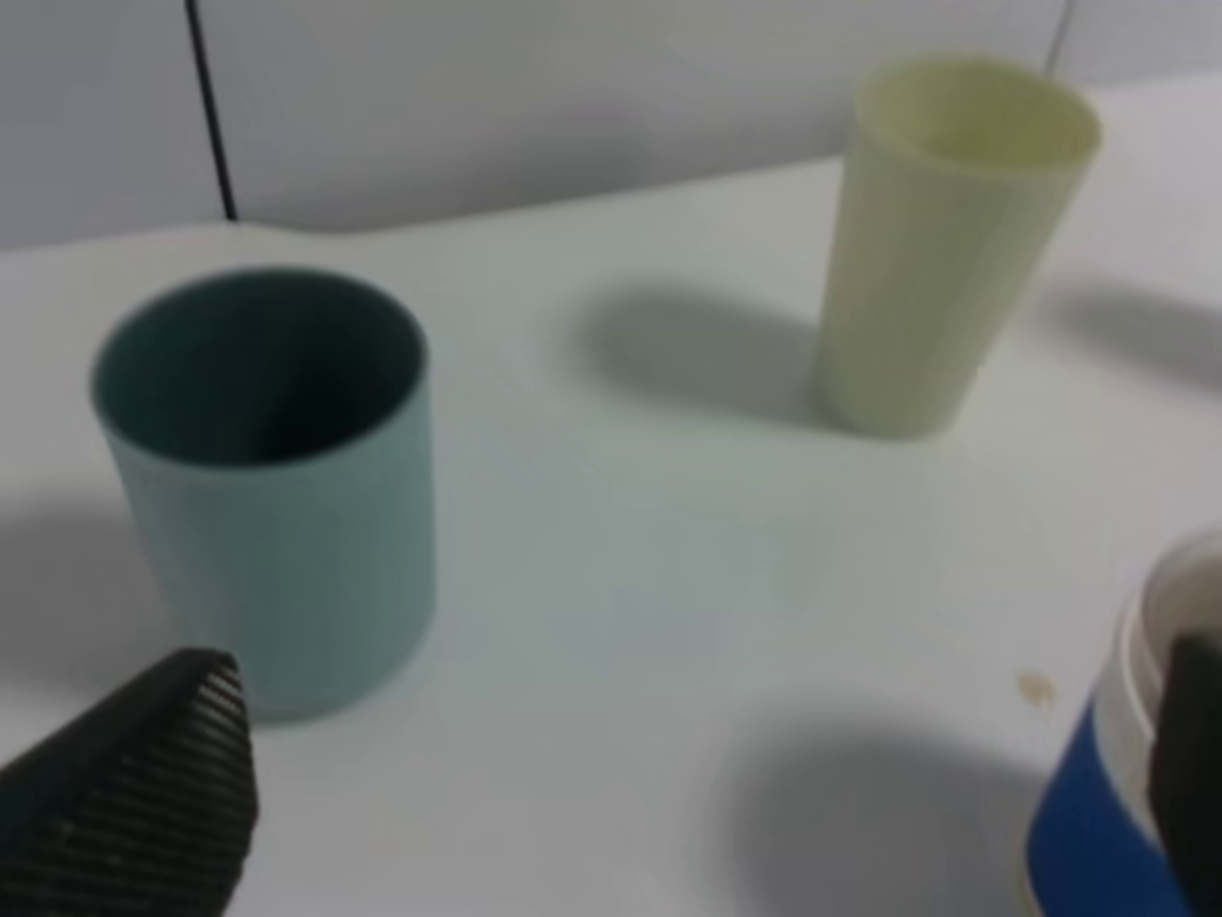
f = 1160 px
the teal cup len	11.7 cm
gripper opening for the teal cup	7.3 cm
range to the teal cup	33.1 cm
